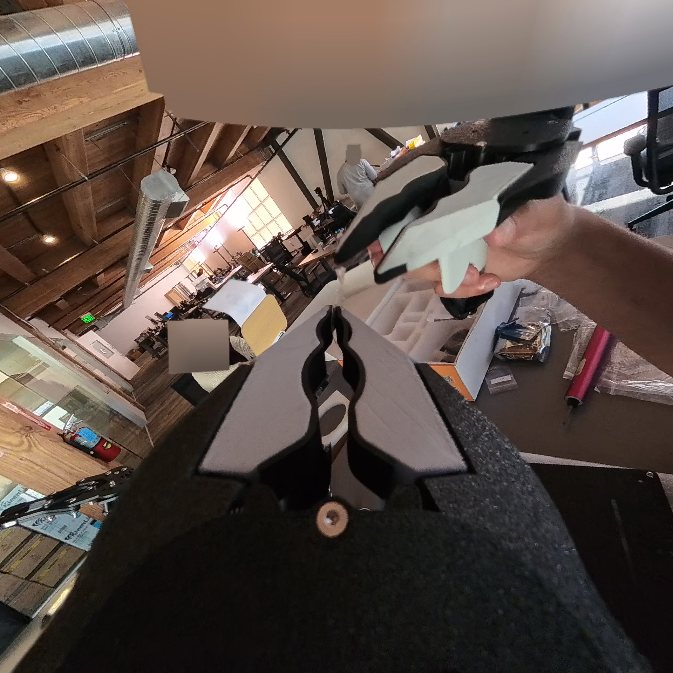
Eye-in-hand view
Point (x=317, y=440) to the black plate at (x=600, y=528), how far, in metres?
0.361m
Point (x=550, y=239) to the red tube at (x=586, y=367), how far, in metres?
0.277m
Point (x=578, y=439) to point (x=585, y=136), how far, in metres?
2.335m
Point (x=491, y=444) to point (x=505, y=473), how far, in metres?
0.007m
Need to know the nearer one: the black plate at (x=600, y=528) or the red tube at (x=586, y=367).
the black plate
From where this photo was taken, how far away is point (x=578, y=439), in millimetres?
345mm
